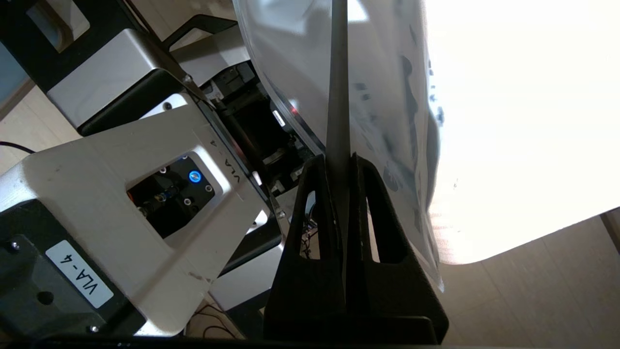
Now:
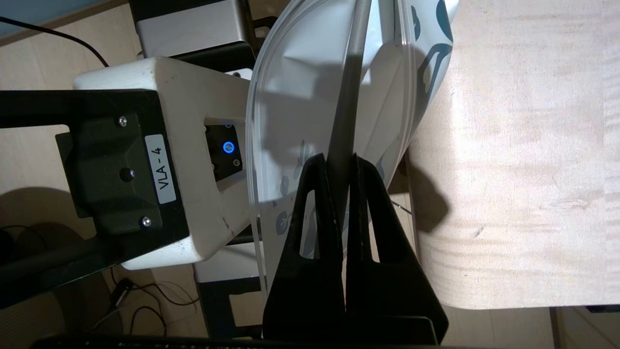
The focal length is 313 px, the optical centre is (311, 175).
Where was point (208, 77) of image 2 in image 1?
[114, 138]
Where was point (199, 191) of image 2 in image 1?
[144, 268]
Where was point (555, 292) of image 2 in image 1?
[559, 215]
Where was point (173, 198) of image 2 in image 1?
[110, 295]
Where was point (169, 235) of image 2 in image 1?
[122, 331]
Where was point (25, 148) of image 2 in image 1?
hidden
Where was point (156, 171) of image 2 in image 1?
[76, 279]
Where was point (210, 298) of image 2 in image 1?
[239, 317]
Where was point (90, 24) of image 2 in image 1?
[38, 94]
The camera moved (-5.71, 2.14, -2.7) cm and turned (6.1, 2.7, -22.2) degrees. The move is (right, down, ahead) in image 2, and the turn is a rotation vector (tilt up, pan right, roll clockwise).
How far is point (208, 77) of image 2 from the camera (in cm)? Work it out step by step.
Same point in image 1: (114, 138)
Lens distortion: small
With the camera's turn undone = (114, 138) rotated by (-6.1, -2.7, 22.2) degrees = (120, 95)
Shift in x = 120 - 208 = -88 px
Pixels from centre = 120 - 311 = -191 px
Depth = (focal length · move right - pixels from centre · move ahead) / shift = (313 · (-5.71) - (-191) · (-2.7)) / (-88) = (-1787.23 - 515.7) / (-88) = -2302.93 / (-88) = 26.2 cm
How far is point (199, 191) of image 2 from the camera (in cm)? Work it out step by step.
Same point in image 1: (144, 268)
Lens distortion: small
With the camera's turn undone = (144, 268) rotated by (-6.1, -2.7, 22.2) degrees = (89, 230)
Shift in x = 89 - 199 = -110 px
Pixels from centre = 89 - 311 = -222 px
Depth = (focal length · move right - pixels from centre · move ahead) / shift = (313 · (-5.71) - (-222) · (-2.7)) / (-110) = (-1787.23 - 599.4) / (-110) = -2386.63 / (-110) = 21.7 cm
